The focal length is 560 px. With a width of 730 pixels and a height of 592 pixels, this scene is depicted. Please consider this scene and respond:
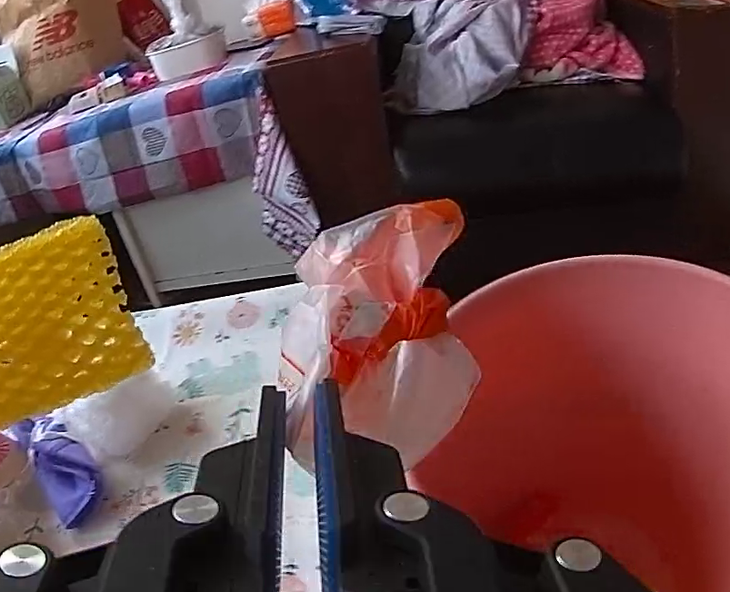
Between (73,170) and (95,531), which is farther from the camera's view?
(73,170)

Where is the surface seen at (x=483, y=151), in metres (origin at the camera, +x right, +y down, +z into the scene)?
(0.206, -0.244, 0.924)

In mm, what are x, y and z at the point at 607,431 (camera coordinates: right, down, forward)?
(168, 94, 351)

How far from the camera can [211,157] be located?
3.255 feet

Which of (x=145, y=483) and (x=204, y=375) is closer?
(x=145, y=483)

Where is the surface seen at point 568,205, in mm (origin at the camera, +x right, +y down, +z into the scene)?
(372, -157, 960)

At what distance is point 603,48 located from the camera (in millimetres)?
994

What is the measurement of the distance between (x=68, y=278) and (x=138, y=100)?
3.074 ft

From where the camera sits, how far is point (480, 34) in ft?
3.110

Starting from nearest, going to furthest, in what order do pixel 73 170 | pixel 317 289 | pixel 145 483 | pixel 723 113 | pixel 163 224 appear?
pixel 317 289, pixel 145 483, pixel 723 113, pixel 73 170, pixel 163 224

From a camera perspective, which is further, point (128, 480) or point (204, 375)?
point (204, 375)

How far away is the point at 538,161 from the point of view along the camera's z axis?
0.919 m

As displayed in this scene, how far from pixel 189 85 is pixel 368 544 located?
1043mm

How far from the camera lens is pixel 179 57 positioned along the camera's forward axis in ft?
3.477

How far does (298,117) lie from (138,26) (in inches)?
34.85

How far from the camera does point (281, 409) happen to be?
0.113m

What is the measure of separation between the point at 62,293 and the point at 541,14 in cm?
107.5

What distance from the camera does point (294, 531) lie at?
24.7 cm

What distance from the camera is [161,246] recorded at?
1.152 metres

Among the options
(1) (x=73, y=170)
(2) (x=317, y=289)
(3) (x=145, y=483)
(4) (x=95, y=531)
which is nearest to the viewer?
(2) (x=317, y=289)

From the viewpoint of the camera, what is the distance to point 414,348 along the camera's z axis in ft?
0.444

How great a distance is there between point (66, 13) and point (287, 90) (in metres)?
0.743

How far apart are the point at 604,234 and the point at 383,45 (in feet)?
1.881
